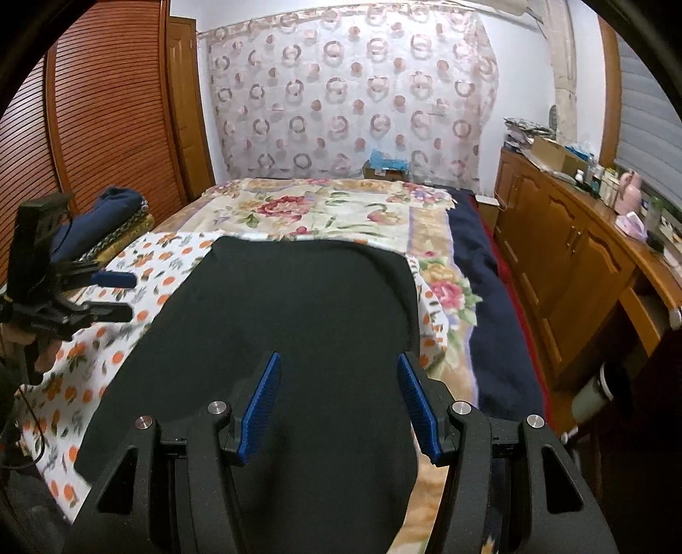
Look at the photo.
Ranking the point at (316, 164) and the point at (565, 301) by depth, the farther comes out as the point at (316, 164).
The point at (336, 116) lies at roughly 6 ft from the camera.
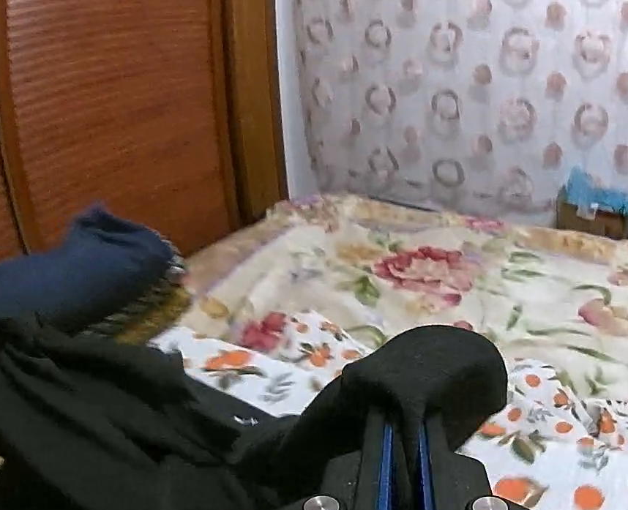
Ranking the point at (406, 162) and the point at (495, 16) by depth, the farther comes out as the point at (406, 162).
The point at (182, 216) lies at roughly 4 ft from the camera.
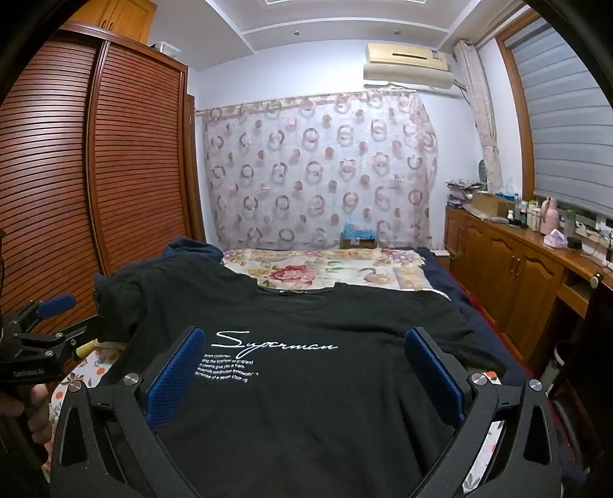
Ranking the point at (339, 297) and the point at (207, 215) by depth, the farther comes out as the point at (207, 215).
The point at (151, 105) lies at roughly 3 ft from the camera.
